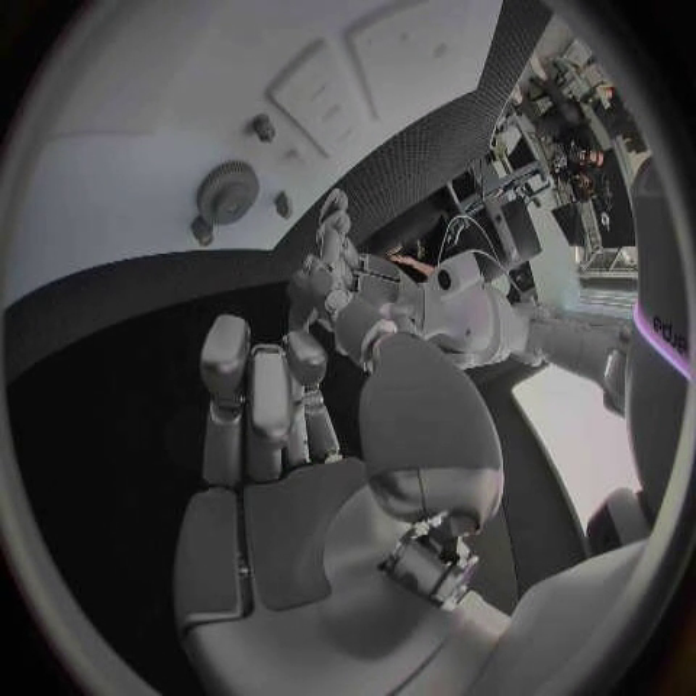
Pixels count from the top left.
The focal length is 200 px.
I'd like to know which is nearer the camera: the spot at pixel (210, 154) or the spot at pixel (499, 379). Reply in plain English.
In this photo, of the spot at pixel (210, 154) and the spot at pixel (499, 379), the one closer to the camera is the spot at pixel (210, 154).
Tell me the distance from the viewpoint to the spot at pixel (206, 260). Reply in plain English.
Along the camera's viewing axis, the spot at pixel (206, 260) is 22.9 centimetres out.
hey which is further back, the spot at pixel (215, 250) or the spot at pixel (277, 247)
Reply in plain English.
In this photo, of the spot at pixel (215, 250) and the spot at pixel (277, 247), the more distant one is the spot at pixel (277, 247).
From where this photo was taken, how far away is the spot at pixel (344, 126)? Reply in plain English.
The depth of the spot at pixel (344, 126) is 15.6 centimetres.
